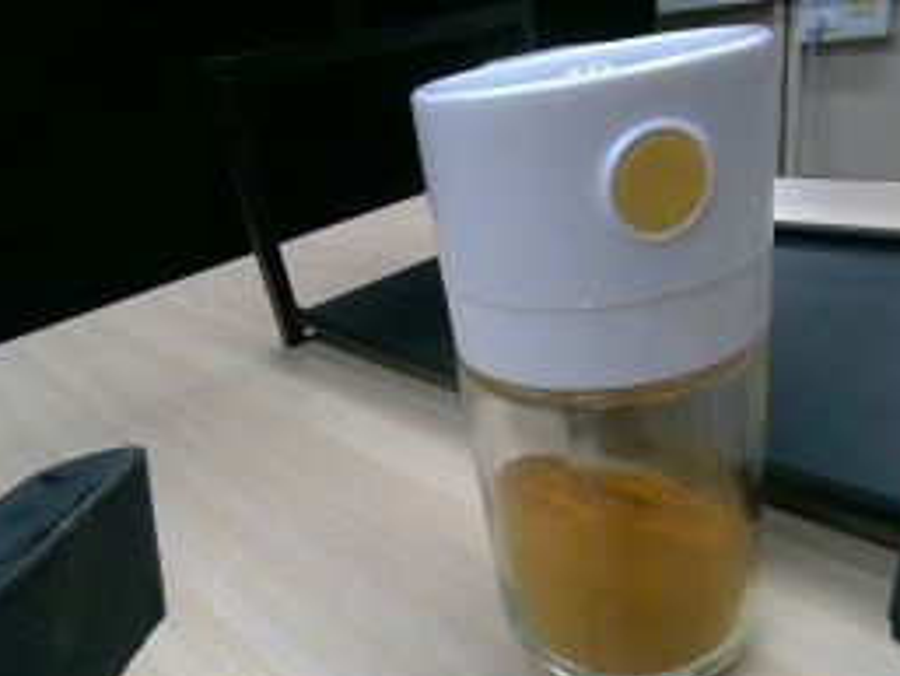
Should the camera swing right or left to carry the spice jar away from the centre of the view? Left
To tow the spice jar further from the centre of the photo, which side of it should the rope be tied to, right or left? Right
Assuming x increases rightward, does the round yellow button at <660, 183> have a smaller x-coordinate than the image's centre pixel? No
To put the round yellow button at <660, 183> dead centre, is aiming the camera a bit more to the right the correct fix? Yes
